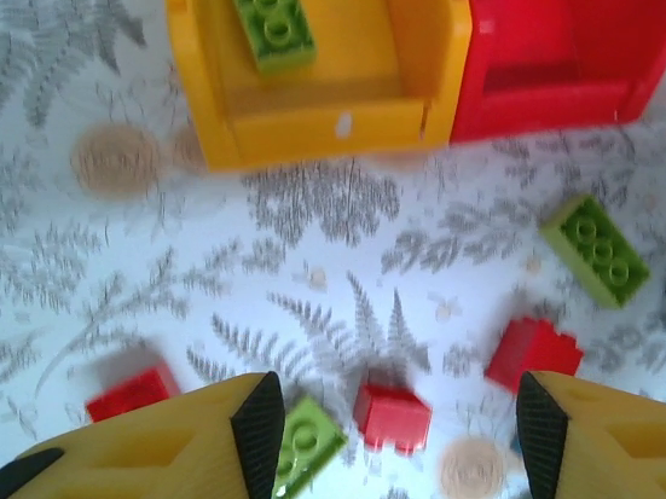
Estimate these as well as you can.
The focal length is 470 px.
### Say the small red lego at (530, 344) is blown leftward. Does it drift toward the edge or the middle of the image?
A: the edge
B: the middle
B

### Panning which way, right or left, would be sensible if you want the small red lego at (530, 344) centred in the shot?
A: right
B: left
A

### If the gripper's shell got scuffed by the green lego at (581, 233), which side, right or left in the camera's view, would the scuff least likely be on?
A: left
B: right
A

